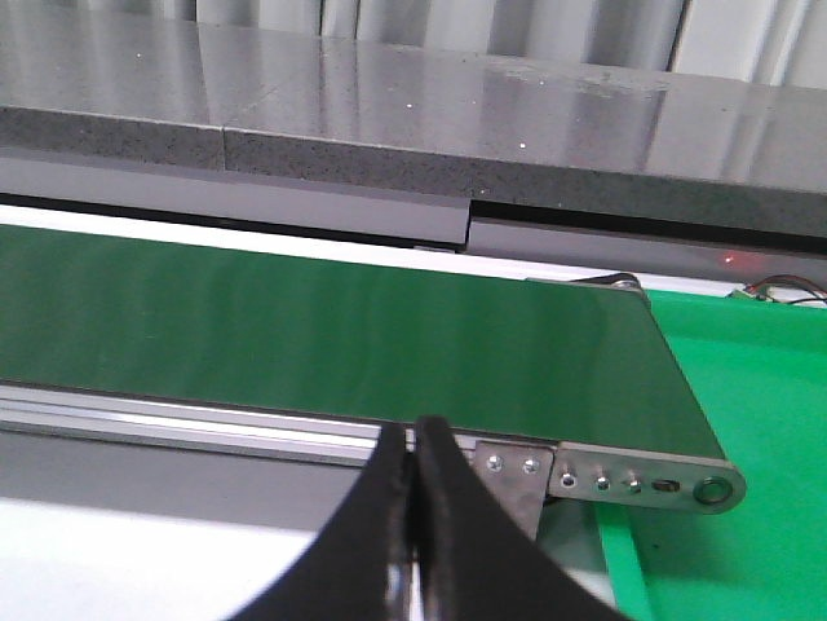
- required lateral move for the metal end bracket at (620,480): right
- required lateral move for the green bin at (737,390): right
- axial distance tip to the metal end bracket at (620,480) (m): 0.131
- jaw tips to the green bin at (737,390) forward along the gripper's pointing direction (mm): 293
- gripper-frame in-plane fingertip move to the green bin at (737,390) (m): right 0.220, then down 0.144
